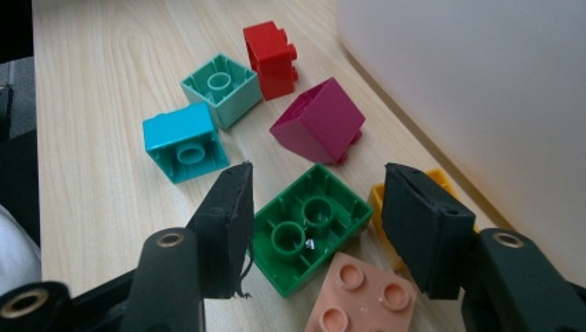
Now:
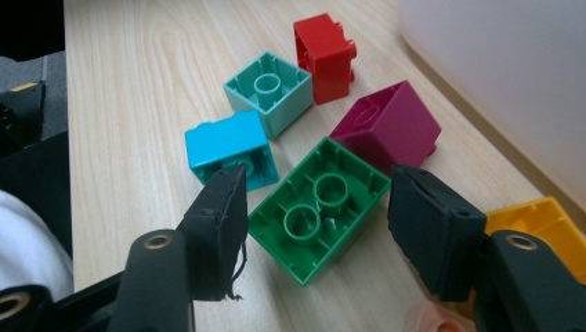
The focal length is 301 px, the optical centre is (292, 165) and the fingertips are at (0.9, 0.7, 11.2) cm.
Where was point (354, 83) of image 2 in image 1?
[298, 81]
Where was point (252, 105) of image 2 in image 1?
[204, 99]
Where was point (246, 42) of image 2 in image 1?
[206, 45]
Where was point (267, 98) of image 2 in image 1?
[218, 94]
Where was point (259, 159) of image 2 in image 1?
[210, 145]
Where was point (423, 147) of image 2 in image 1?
[350, 133]
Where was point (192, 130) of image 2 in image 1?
[150, 120]
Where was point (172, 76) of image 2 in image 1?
[136, 76]
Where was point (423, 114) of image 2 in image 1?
[348, 105]
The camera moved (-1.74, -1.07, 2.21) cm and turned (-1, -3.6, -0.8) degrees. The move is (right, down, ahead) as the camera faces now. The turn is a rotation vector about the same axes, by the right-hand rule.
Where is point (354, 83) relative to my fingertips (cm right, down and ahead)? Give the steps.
In image 1: (298, 81)
Lens distortion: small
Without the rotation = (298, 81) rotated by (1, 3.6, 0.8) degrees = (318, 75)
Disparity in x = 318 − 354 = -36 px
Pixels from centre = 318 − 292 = 26 px
Depth = (focal length × move right − pixels from centre × move ahead) / disparity = (301 × (-1.74) − 26 × 2.21) / (-36) = (-523.74 − 57.46) / (-36) = -581.2 / (-36) = 16.1 cm
Right of the camera = (x − centre x) × depth / focal length = (354 − 292) × 16.1 / 301 = 3.3 cm
Down from the camera = (y − centre y) × depth / focal length = (83 − 165) × 16.1 / 301 = -4.4 cm
From the fingertips = (right, down, depth) − fingertips = (3.3, -4.4, 16.1) − (0.9, 0.7, 11.2) = (2.4, -5.1, 4.9) cm
Is that point where the fingertips would close? no
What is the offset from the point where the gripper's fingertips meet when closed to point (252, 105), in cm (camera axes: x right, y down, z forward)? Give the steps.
In image 1: (204, 99)
Lens distortion: small
Without the rotation = (204, 99) rotated by (1, 3.6, 0.8) degrees = (225, 94)
Disparity in x = 225 − 252 = -27 px
Pixels from centre = 225 − 292 = -67 px
Depth = (focal length × move right − pixels from centre × move ahead) / disparity = (301 × (-1.74) − (-67) × 2.21) / (-27) = (-523.74 − (-148.07)) / (-27) = -375.67 / (-27) = 13.9 cm
Right of the camera = (x − centre x) × depth / focal length = (252 − 292) × 13.9 / 301 = -1.8 cm
Down from the camera = (y − centre y) × depth / focal length = (105 − 165) × 13.9 / 301 = -2.8 cm
From the fingertips = (right, down, depth) − fingertips = (-1.8, -2.8, 13.9) − (0.9, 0.7, 11.2) = (-2.7, -3.5, 2.7) cm
Is that point where the fingertips would close? no
